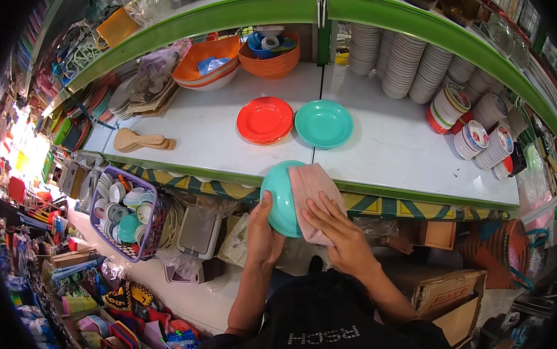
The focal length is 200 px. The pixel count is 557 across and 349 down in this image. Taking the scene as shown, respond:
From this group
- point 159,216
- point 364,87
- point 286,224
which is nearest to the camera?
point 286,224

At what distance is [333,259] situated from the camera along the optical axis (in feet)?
0.976

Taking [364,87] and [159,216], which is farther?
[159,216]

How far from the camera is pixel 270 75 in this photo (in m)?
0.508

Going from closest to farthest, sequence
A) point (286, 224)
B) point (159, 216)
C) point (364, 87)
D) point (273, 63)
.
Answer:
point (286, 224)
point (273, 63)
point (364, 87)
point (159, 216)

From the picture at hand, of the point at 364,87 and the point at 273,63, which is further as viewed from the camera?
the point at 364,87

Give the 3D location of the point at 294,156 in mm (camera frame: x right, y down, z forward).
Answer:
(38, -43, 475)

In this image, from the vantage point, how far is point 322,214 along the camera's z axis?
0.317 m

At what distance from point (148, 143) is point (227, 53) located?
406 mm

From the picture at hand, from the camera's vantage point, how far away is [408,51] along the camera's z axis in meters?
0.340

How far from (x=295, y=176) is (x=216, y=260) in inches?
39.61

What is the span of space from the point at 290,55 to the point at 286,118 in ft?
0.660

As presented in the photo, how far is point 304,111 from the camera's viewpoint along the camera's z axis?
1.521ft

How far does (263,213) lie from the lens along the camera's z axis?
0.310m

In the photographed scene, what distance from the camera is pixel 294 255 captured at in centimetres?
130.1

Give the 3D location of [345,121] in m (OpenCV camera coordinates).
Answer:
(0.165, -0.131, 0.454)

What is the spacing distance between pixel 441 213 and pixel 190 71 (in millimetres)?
982

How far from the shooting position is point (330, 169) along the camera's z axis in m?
0.452

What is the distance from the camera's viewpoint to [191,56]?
21.60 inches

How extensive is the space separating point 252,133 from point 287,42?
0.300m

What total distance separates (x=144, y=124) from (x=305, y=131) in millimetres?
601

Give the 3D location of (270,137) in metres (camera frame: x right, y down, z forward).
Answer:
(-0.019, -0.089, 0.472)
